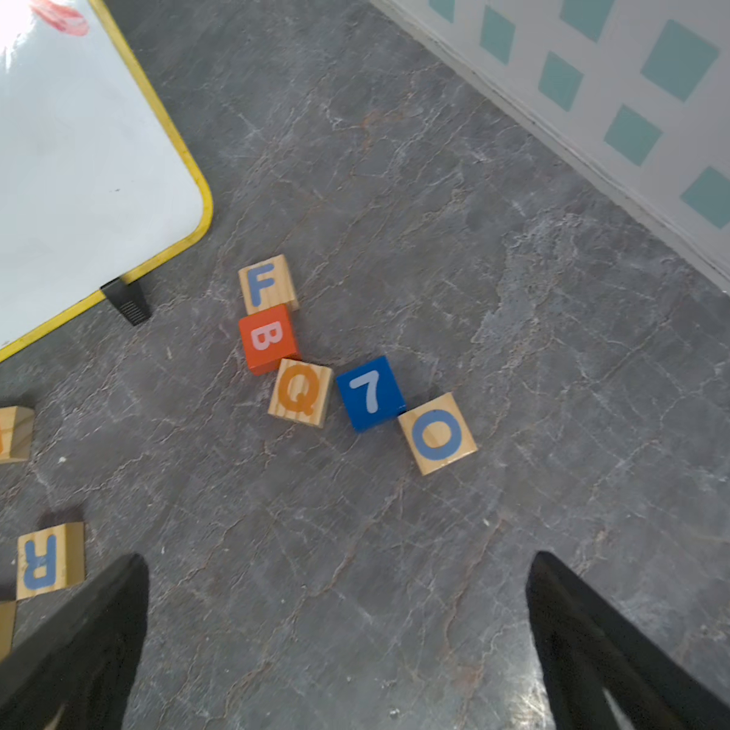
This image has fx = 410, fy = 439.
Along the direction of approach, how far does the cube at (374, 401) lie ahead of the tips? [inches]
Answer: 4.8 inches.
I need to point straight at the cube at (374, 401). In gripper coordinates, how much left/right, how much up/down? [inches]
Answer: 0.7 inches to the right, 1.2 inches down.
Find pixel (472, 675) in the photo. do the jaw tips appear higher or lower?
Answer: Higher.
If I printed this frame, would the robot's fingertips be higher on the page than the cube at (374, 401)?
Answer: No.
